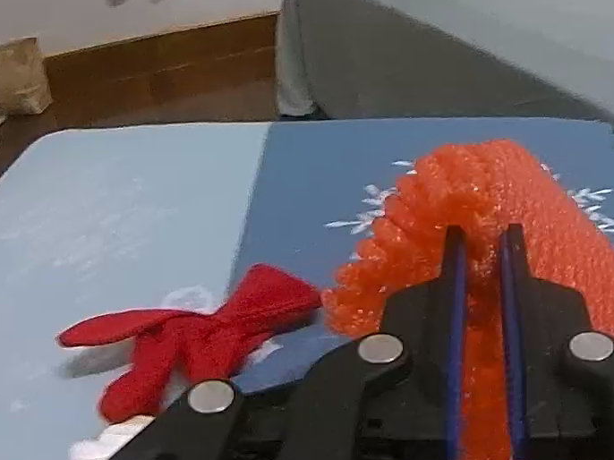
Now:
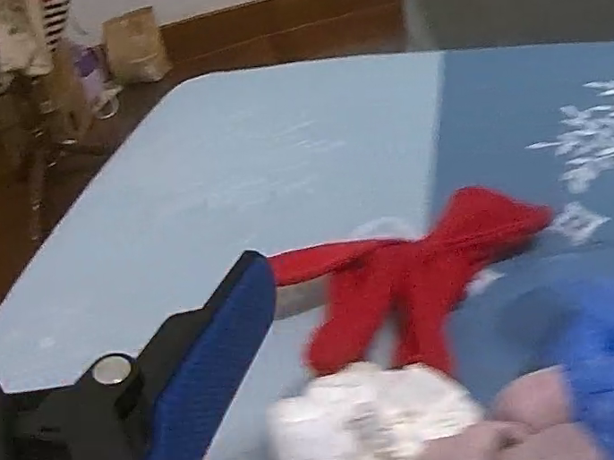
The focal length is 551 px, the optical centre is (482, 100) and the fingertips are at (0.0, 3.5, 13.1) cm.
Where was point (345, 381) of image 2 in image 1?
[127, 430]
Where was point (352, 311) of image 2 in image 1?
[142, 372]
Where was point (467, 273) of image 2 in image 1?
[246, 345]
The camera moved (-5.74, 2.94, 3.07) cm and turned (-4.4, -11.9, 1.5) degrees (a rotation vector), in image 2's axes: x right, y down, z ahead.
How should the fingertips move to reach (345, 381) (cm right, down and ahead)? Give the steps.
Match in image 1: (127, 430)
Lens distortion: too large to triangulate
Depth by eye ≈ 16.4 cm
Right of the camera ≈ -4.6 cm
Down from the camera ≈ 9.4 cm
Offset = (right, down, depth) − fingertips = (-4.6, 9.4, 16.4) − (0.0, 3.5, 13.1) = (-4.6, 5.9, 3.3) cm
Is that point where the fingertips would close? no
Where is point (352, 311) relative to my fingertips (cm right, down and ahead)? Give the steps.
Match in image 1: (142, 372)
Lens distortion: too large to triangulate
Depth by eye ≈ 19.8 cm
Right of the camera ≈ -5.0 cm
Down from the camera ≈ 8.2 cm
Offset = (right, down, depth) − fingertips = (-5.0, 8.2, 19.8) − (0.0, 3.5, 13.1) = (-5.0, 4.7, 6.7) cm
Is that point where the fingertips would close? no
